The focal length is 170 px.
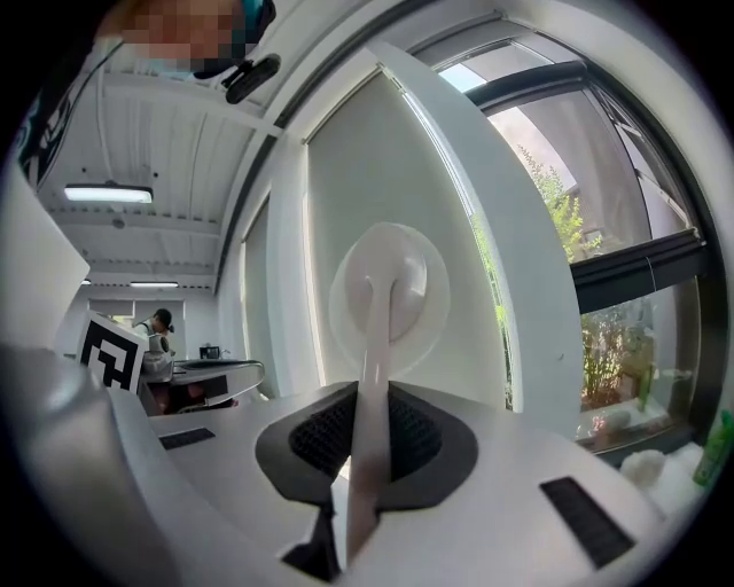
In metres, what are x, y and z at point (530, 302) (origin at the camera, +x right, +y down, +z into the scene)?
(0.237, 0.011, 0.202)

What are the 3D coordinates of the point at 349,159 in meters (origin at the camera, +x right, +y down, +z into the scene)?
(-0.108, -0.713, 0.781)

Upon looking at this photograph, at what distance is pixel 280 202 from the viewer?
0.90 m

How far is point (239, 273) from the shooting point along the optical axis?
7.033 ft

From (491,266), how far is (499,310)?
0.12m

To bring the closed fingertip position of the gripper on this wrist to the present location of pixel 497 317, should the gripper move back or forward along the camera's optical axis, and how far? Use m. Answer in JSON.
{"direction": "forward", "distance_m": 0.286}

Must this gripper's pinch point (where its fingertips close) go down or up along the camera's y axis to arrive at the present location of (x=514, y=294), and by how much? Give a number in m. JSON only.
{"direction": "up", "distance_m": 0.053}

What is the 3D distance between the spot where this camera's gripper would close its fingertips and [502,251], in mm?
279

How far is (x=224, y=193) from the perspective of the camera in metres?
1.66

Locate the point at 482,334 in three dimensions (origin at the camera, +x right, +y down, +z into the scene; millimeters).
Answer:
(304, 108, 416)

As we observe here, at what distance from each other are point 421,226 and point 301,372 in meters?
0.84

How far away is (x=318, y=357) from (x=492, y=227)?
0.92 meters

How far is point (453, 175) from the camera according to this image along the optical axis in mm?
460

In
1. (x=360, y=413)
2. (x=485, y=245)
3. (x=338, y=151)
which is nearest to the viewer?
(x=360, y=413)

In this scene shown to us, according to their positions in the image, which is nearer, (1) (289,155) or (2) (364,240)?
(2) (364,240)

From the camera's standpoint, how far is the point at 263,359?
1597 millimetres

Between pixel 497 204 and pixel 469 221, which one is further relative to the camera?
pixel 469 221

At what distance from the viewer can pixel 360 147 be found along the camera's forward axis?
0.73m

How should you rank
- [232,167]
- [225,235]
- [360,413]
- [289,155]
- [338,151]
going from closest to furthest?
[360,413], [338,151], [289,155], [232,167], [225,235]

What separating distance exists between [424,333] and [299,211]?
1137 mm

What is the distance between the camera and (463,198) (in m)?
0.45

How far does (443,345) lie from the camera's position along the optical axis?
485 mm

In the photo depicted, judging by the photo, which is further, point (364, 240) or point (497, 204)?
point (497, 204)

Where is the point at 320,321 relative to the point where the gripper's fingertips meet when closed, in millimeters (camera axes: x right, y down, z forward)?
(-253, 91, 784)

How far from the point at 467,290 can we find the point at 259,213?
228.8cm

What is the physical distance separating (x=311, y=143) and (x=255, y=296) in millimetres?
1615

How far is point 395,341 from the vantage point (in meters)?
0.12
